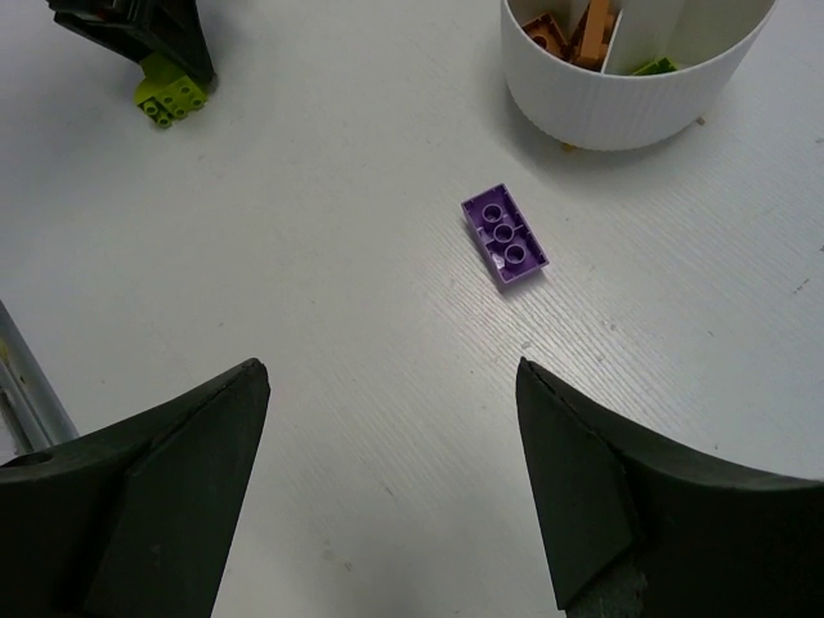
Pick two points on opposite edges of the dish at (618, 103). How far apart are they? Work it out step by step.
Actual size: about 12.9 cm
Edges: (505, 75), (731, 75)
Size in pixels = 731 - 505 = 226 px
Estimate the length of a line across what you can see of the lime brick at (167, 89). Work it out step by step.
Actual size: about 4.7 cm
Edges: (146, 114), (182, 72)
Size in pixels = sqrt((182 - 146)^2 + (114 - 72)^2) = 55 px
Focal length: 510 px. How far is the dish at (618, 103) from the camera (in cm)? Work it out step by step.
Distance = focal length * actual size / size in pixels = 510 * 12.9 / 226 = 29.1 cm
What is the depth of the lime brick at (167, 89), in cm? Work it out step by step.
Distance = focal length * actual size / size in pixels = 510 * 4.7 / 55 = 43.6 cm
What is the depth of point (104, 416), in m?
0.372
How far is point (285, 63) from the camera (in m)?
0.418
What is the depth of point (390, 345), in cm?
34.6
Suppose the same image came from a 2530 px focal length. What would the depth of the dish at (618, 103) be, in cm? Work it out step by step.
Distance = focal length * actual size / size in pixels = 2530 * 12.9 / 226 = 144.4 cm
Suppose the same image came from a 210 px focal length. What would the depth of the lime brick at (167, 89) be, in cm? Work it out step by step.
Distance = focal length * actual size / size in pixels = 210 * 4.7 / 55 = 17.9 cm
